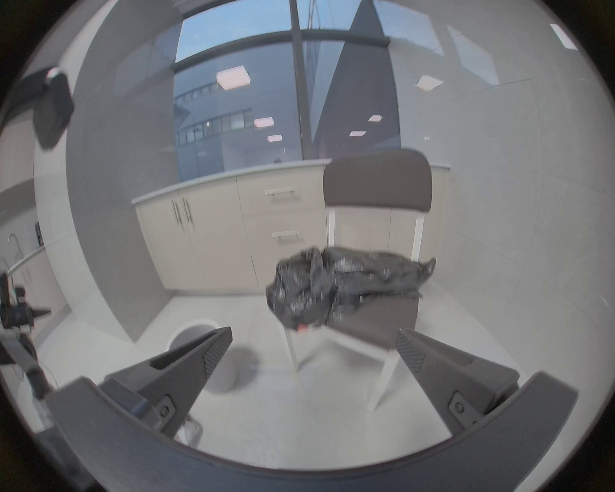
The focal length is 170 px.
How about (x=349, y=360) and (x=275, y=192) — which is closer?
(x=349, y=360)

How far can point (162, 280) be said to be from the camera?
101.7cm

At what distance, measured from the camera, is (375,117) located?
42.92 inches

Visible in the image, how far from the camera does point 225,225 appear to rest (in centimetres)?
87.7

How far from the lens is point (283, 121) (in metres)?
1.12

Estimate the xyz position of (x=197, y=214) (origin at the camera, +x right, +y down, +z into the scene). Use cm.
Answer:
(-64.1, -18.7, 83.8)

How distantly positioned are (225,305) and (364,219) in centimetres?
98.3

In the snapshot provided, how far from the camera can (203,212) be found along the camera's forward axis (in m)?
0.84

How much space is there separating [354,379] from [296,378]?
0.22m

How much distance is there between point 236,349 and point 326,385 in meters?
0.44

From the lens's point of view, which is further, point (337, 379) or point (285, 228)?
point (285, 228)

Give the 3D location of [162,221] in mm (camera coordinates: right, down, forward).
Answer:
(-927, -164, 829)

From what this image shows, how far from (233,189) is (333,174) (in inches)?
20.79

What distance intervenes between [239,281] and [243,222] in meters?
0.42

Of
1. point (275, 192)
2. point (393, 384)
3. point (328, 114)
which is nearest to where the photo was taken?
point (393, 384)

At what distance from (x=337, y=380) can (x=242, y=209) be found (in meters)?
0.91

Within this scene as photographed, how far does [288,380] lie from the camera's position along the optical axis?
1.719 feet

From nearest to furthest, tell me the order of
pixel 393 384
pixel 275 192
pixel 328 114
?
1. pixel 393 384
2. pixel 275 192
3. pixel 328 114

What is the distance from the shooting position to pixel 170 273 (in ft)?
3.27

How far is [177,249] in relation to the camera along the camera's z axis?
921 millimetres

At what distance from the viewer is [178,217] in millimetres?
832

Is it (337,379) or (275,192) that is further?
(275,192)

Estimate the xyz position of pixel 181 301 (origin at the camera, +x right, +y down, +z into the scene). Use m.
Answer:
(-0.887, 0.378, 0.944)
